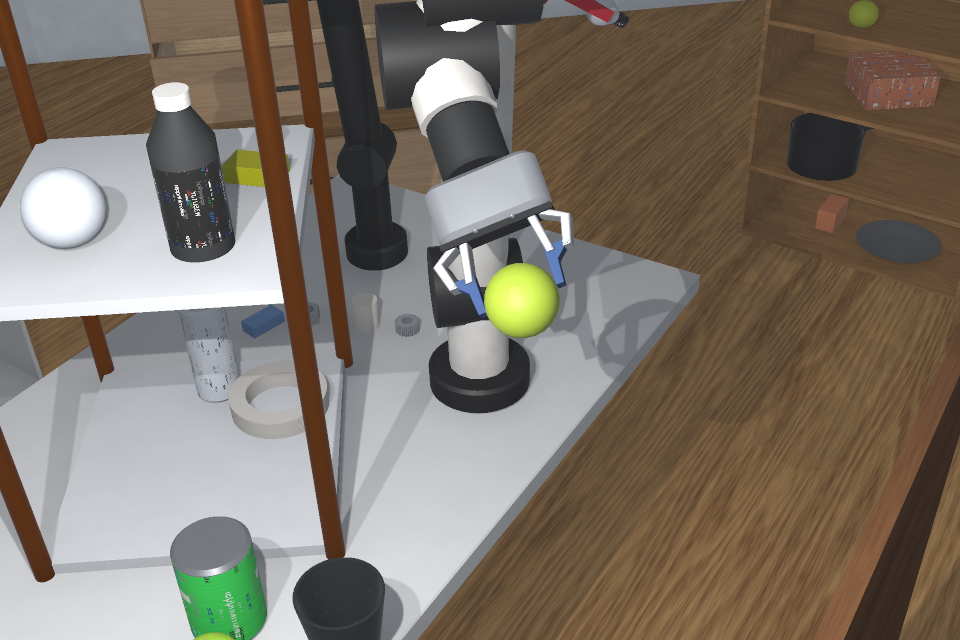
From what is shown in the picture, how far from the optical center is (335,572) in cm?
103.9

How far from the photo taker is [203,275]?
97.7 centimetres

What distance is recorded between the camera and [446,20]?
958 millimetres

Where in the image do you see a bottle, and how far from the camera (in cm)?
(188,178), 94.6 cm

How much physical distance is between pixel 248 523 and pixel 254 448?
11.7 centimetres

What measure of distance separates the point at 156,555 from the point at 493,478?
365mm

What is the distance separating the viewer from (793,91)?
2570 millimetres

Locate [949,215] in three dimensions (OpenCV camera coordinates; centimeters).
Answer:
(103.6, -23.1, 245.2)

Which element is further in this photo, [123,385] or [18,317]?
[123,385]

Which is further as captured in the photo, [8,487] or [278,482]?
[278,482]

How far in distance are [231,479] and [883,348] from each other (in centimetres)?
163.0

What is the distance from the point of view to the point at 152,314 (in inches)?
59.50

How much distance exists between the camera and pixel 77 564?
1.136 meters

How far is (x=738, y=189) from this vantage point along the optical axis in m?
2.955

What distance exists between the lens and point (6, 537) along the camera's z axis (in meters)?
1.186

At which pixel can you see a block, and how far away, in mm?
[262, 321], 1461 mm

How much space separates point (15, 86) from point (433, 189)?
1.646ft

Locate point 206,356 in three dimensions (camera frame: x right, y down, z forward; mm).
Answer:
(-317, 42, 1287)

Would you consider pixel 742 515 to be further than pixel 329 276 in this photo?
Yes
